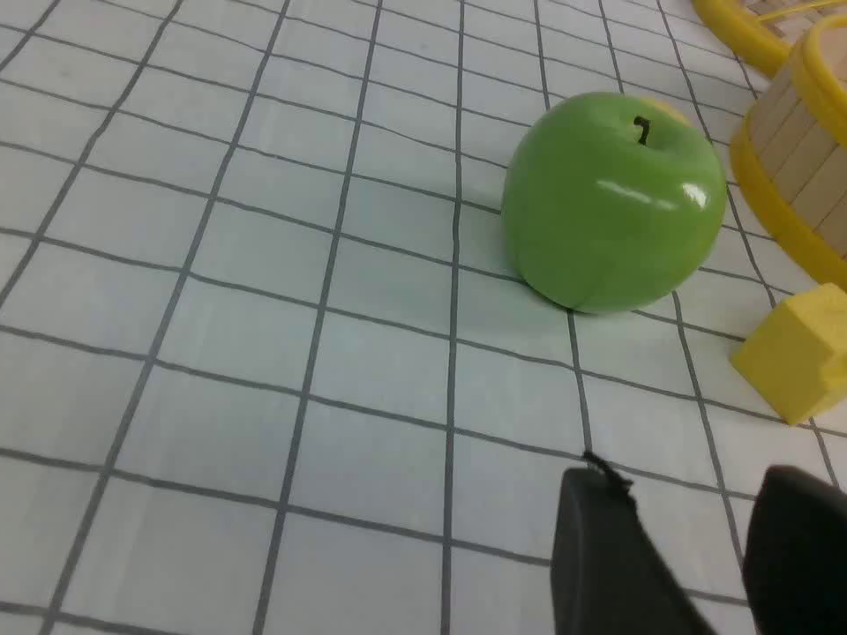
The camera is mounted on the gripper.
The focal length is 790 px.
Loading items starting from the right side of the image, is the yellow cube seen at <817, 347> loaded before or after the green apple seen at <613, 197>? Return JSON.

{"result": "before"}

A curtain drawn sideways across the camera's view hides the yellow cube seen at <817, 347> sooner than the green apple seen at <613, 197>. Was it drawn from the right or left? Return JSON.

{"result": "right"}

Splitting the image down the middle and listing items per half, on which half's list, left or right, does the basket seen at <833, 151> appear? Return JSON.

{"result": "right"}

